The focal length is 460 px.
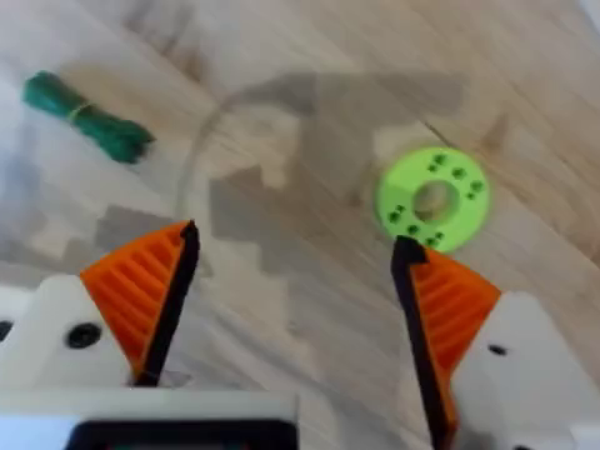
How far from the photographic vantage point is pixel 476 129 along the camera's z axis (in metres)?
0.375

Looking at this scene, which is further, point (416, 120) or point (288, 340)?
point (288, 340)

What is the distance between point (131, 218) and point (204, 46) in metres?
0.152

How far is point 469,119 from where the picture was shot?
0.373 metres

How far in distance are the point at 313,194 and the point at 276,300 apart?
100 millimetres

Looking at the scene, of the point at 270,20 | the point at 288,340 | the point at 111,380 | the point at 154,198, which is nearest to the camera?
the point at 111,380

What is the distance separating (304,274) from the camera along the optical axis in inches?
15.76

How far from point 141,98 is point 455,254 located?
0.293 meters

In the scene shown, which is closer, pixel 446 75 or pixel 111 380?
pixel 111 380

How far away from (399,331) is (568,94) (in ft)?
0.792

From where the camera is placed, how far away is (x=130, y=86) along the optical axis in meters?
0.357

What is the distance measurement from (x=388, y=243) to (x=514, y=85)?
0.161 meters

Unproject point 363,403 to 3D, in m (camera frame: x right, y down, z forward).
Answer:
(0.059, 0.167, 0.434)

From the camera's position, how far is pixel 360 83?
14.27 inches

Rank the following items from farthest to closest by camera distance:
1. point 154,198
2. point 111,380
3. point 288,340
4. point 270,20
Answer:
point 288,340 > point 154,198 > point 270,20 > point 111,380

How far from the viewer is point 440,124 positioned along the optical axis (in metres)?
0.373

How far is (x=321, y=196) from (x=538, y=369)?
0.254 metres

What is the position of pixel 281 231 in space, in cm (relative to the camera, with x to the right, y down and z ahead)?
(-1.6, 0.6, 39.0)

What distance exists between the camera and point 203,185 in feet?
1.241

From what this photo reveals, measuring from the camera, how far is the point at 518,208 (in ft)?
1.288

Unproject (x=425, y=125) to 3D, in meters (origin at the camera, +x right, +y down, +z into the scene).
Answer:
(0.101, -0.081, 0.373)

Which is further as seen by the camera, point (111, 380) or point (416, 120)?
point (416, 120)

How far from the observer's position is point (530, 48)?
36.1cm
